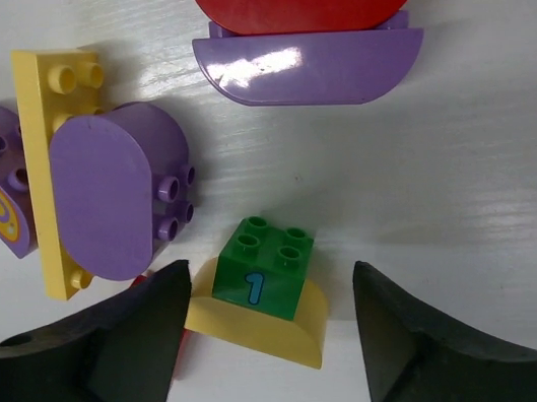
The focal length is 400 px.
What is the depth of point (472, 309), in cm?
16.7
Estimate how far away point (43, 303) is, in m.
0.209
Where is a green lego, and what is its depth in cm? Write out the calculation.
Position in the image: (262, 264)
Edge pixels: (221, 253), (304, 277)
Apparent span = √((304 − 221)² + (277 − 253)²) = 86 px
Actual span ≈ 3.3 cm
Depth = focal length × actual span ÷ apparent span = 400 × 3.3 ÷ 86 = 15.3 cm
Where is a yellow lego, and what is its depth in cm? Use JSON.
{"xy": [59, 83], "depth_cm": 12.9}
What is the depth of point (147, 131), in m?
0.136
